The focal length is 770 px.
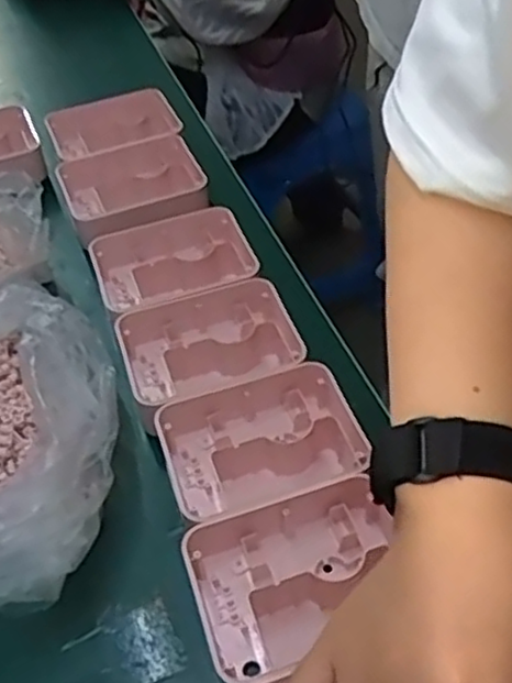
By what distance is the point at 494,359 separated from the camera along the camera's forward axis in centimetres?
30.9

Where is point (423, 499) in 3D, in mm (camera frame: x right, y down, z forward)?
(65, 61, 301)

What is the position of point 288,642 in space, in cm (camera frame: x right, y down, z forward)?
(1.9, 17.7, 45.8)

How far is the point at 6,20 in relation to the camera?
3.591 feet

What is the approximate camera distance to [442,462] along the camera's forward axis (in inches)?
11.67

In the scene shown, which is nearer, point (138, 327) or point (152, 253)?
point (138, 327)

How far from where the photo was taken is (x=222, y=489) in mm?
524

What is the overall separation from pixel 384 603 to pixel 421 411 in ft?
0.246

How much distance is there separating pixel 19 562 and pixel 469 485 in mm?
260

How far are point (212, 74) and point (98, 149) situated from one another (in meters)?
0.475

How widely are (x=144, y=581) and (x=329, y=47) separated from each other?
37.62 inches

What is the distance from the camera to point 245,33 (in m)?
1.066

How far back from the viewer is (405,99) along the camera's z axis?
0.340 metres

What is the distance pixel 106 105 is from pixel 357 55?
619 millimetres

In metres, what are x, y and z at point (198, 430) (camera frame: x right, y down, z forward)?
(-0.041, 0.064, 0.554)

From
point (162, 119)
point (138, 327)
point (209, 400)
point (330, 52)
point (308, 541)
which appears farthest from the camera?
point (330, 52)

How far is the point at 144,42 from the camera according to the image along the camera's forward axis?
1001mm

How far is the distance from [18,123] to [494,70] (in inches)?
23.93

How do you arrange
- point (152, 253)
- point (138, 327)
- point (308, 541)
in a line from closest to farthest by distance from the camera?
point (308, 541) < point (138, 327) < point (152, 253)

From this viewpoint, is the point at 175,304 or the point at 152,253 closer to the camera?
the point at 175,304

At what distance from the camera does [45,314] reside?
56.4cm

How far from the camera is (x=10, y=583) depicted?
1.391 feet
